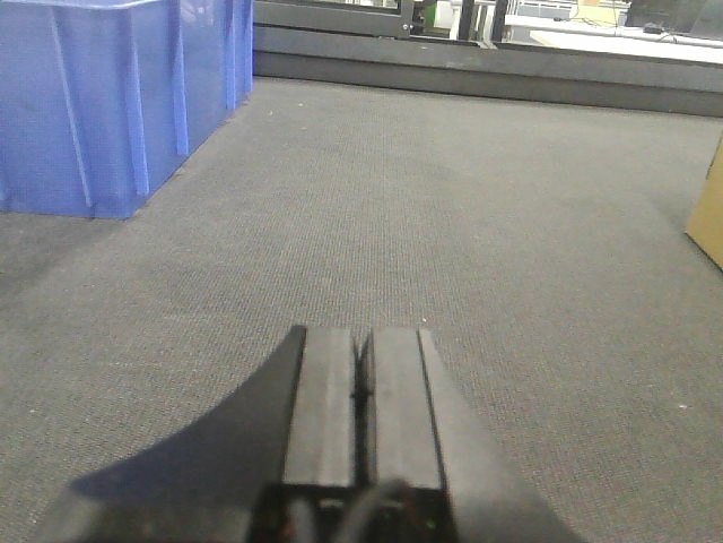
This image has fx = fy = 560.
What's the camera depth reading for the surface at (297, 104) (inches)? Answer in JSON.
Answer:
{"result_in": 33.6}
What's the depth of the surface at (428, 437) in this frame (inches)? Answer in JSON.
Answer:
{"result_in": 3.0}
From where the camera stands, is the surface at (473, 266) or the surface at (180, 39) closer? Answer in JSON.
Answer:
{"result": "surface at (473, 266)"}
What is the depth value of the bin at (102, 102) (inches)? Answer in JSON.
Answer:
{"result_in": 16.4}
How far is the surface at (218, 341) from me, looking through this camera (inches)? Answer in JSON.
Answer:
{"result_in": 12.4}
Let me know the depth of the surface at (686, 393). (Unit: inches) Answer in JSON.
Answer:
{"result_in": 12.1}
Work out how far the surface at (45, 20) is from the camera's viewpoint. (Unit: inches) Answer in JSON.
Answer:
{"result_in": 14.9}
